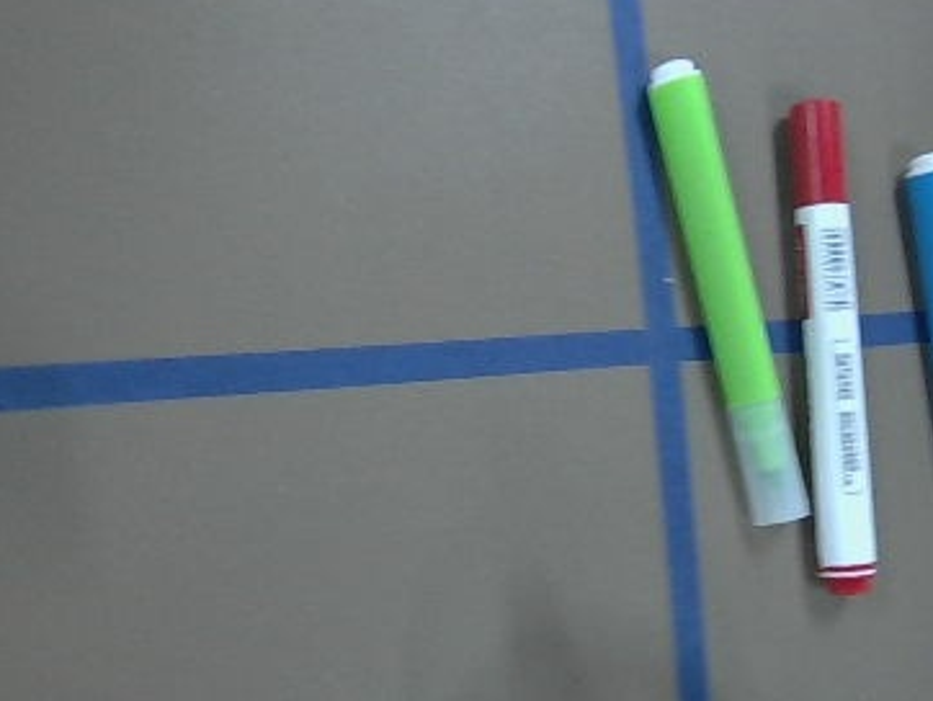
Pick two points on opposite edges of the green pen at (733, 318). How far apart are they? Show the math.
Actual span ≈ 13.2 cm
Opposite edges: (670, 63), (783, 521)
Span in pixels = √((783 - 670)² + (521 - 63)²) = 472 px
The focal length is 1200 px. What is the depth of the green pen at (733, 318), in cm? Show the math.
Distance = focal length × actual span / span in pixels = 1200 × 13.2 / 472 = 33.6 cm
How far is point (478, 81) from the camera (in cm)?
31.9
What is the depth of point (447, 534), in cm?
30.7
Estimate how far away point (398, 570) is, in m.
0.301
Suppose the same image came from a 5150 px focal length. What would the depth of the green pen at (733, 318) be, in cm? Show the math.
Distance = focal length × actual span / span in pixels = 5150 × 13.2 / 472 = 144.0 cm
